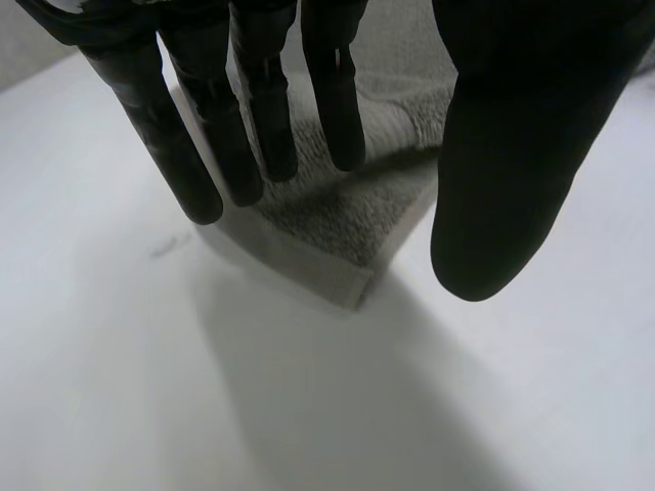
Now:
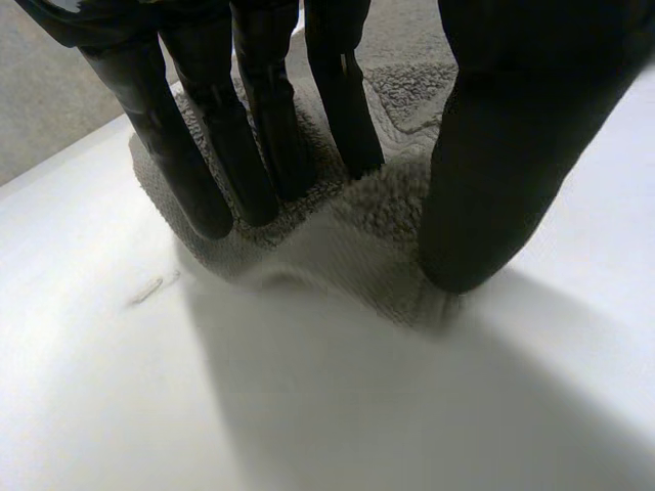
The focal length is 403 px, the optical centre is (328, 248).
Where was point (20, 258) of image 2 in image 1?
[37, 199]
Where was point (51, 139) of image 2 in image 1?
[28, 59]
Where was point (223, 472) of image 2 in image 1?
[233, 371]
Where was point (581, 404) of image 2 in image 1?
[431, 345]
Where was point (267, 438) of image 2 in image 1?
[259, 354]
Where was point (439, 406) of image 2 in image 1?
[358, 342]
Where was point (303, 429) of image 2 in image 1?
[280, 350]
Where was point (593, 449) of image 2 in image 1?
[430, 367]
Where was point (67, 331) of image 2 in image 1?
[103, 273]
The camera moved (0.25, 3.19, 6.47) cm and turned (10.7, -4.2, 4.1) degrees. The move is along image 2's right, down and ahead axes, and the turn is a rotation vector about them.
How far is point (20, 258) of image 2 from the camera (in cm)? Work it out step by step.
Same point in image 1: (37, 199)
Lens distortion: small
Without the rotation = (37, 199) rotated by (-10.7, 4.2, -4.1) degrees = (80, 294)
Shift in x = 80 − 20 = 60 px
Pixels from centre = 80 − 328 = -248 px
Depth = (focal length × move right − pixels from centre × move ahead) ÷ shift = (403 × 0.25 − (-248) × 6.47) ÷ 60 = (100.75 − (-1604.56)) ÷ 60 = 1705.31 ÷ 60 = 28.4 cm
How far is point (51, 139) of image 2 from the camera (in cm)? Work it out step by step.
Same point in image 1: (28, 59)
Lens distortion: small
Without the rotation = (28, 59) rotated by (-10.7, 4.2, -4.1) degrees = (79, 169)
Shift in y = 169 − 139 = 30 px
Pixels from centre = 169 − 248 = -79 px
Depth = (focal length × move down − pixels from centre × move ahead) ÷ shift = (403 × 3.19 − (-79) × 6.47) ÷ 30 = (1285.57 − (-511.13)) ÷ 30 = 1796.7 ÷ 30 = 59.9 cm
